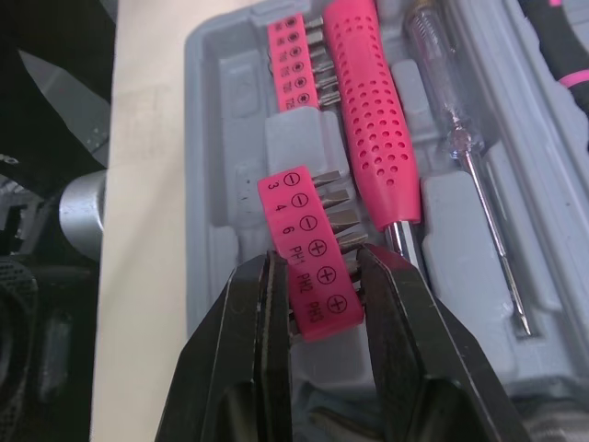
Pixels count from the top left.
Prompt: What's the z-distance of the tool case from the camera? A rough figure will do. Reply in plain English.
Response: Close to 0.16 meters.

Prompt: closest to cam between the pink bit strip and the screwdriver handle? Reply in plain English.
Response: the pink bit strip

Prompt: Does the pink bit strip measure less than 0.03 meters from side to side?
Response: yes

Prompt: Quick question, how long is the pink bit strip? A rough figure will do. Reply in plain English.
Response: It comes to about 0.05 meters.

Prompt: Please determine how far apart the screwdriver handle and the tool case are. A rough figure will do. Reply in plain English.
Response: ~0.06 meters

